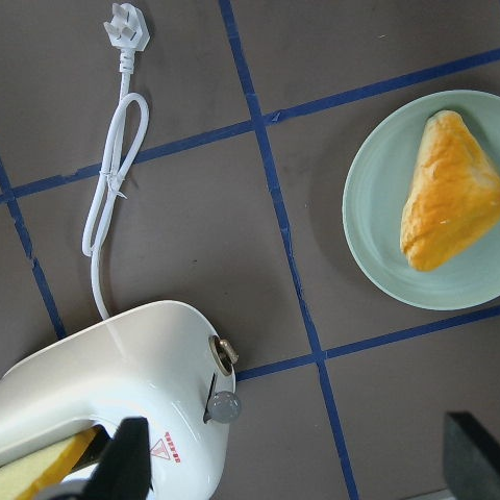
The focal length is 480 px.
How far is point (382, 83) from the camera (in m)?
0.439
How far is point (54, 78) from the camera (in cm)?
43.5
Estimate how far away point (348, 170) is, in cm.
45.5
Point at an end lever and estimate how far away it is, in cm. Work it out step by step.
Position in the image: (223, 406)
Opposite edges: (221, 422), (225, 391)
Span in the image = √((225 - 221)² + (422 - 391)²) = 31 px
Physical span ≈ 2.2 cm
Distance from the camera = focal length · physical span / span in the image = 480 · 2.2 / 31 = 34.1 cm
